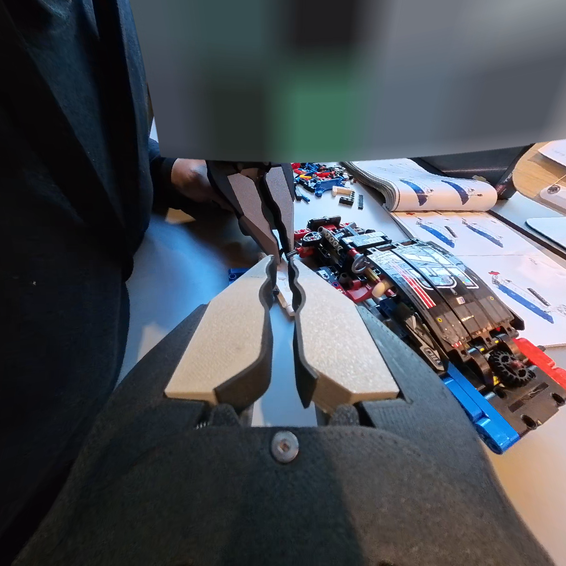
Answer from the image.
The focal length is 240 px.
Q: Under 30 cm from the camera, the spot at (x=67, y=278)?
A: Yes.
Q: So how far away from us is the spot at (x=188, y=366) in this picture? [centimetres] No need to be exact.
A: Estimated at 7 cm.
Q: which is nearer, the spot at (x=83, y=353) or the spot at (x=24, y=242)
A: The spot at (x=24, y=242) is closest.
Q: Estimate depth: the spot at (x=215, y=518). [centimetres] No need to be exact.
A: Looks like 4 cm.
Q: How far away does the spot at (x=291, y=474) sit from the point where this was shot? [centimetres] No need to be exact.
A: 5 cm, roughly.
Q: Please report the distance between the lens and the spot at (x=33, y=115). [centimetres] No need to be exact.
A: Roughly 10 cm.
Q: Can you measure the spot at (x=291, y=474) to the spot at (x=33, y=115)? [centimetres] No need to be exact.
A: Roughly 16 cm in a straight line.
